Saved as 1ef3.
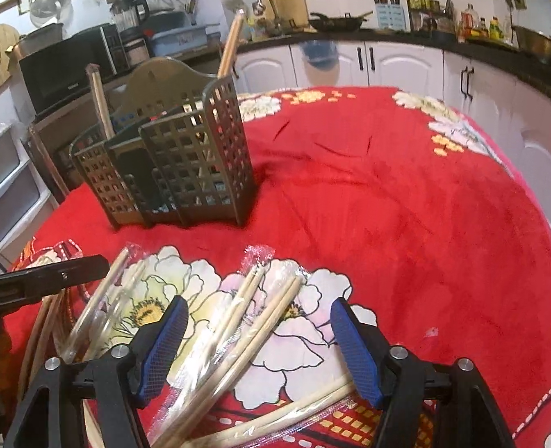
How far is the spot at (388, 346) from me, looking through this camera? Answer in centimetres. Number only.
7.7
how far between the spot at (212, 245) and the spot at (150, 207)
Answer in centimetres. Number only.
8.7
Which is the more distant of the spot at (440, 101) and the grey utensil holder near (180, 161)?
spot at (440, 101)
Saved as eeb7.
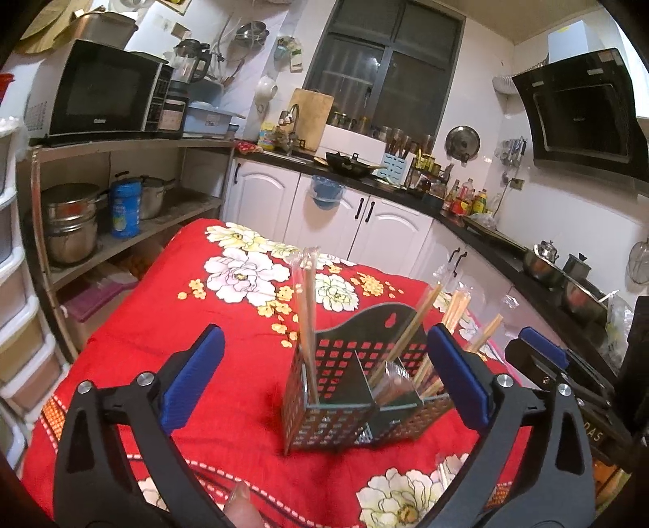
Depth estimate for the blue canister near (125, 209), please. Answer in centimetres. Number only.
64.1
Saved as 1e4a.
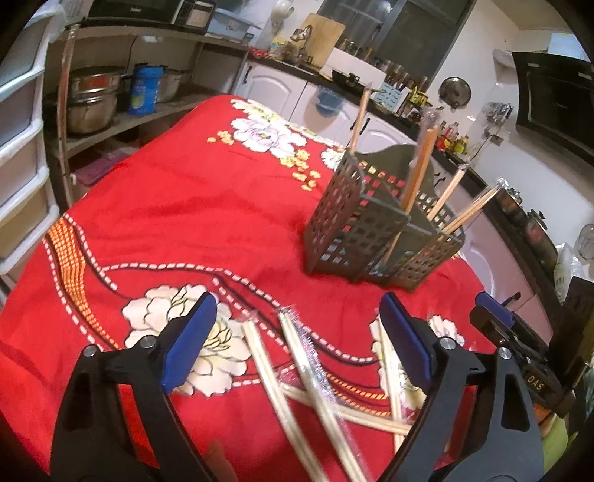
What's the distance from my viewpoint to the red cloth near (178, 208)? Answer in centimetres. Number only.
22.3
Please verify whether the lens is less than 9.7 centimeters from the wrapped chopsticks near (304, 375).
Nope.
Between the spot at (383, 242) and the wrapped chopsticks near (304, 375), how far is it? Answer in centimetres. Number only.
14.8
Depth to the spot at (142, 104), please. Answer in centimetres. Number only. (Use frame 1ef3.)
22.6
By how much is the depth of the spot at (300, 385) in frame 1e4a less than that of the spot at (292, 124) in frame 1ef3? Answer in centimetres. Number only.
21.6
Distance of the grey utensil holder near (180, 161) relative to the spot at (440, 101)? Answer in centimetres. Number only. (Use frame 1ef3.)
54.9
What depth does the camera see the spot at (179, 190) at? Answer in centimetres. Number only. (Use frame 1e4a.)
23.9
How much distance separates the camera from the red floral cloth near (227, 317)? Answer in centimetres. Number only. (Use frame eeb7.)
35.8
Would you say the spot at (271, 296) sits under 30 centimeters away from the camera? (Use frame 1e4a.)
Yep.
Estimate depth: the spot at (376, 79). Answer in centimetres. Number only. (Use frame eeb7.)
163.8
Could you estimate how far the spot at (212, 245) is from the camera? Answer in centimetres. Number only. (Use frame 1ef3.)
20.6
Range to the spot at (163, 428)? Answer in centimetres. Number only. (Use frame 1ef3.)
9.3
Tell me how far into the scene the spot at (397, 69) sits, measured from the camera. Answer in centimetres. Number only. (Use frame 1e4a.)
139.3
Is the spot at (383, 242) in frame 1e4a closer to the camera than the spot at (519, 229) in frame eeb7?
Yep.
